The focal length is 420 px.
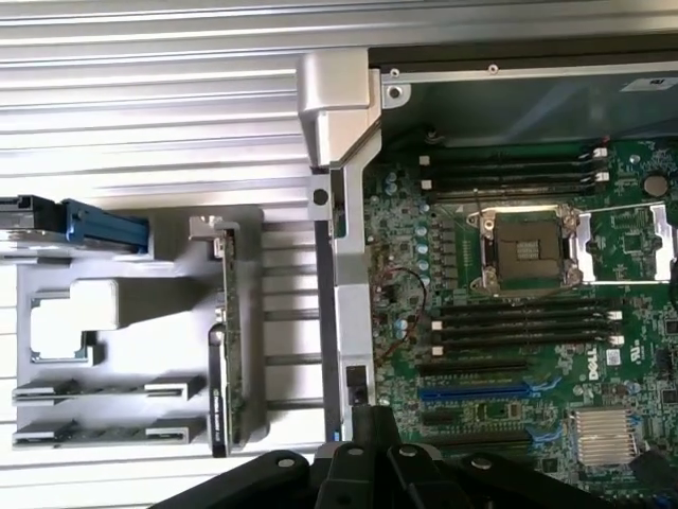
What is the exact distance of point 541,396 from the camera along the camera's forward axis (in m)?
0.353

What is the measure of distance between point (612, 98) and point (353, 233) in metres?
0.199

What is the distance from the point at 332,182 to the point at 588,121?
22.3cm

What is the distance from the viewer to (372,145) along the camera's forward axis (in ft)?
0.736

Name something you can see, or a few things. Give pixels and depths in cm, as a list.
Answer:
- motherboard (424,286): 35.4 cm
- holder (160,249): 34.4 cm

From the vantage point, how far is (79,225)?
249 mm

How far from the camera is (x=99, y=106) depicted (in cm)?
38.5

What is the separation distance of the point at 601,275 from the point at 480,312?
0.111 meters

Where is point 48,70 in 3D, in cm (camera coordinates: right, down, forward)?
(-27.1, -17.7, 38.5)

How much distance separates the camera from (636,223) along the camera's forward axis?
0.359m

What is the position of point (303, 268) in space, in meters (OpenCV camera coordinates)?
(-0.031, 0.008, 0.378)

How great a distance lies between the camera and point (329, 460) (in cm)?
11.0

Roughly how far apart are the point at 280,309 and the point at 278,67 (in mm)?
222

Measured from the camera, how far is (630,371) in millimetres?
354

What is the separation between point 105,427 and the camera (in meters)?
0.363

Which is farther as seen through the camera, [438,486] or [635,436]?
[635,436]

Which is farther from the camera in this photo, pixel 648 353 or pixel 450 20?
pixel 450 20

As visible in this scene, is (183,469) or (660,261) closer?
(660,261)
